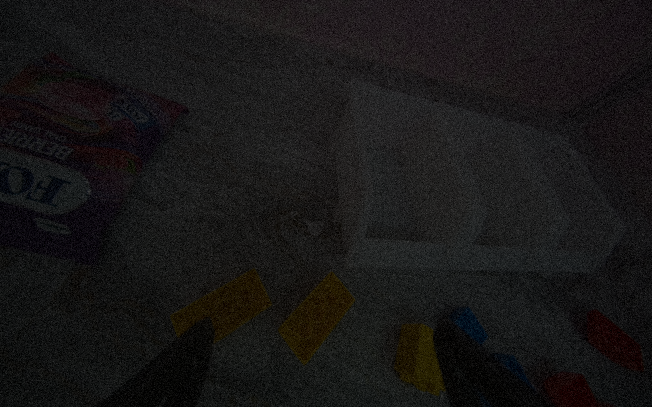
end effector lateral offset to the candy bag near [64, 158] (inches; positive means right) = -7.9
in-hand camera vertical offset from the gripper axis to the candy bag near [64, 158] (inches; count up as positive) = +1.3
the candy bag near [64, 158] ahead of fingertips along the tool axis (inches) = 4.5
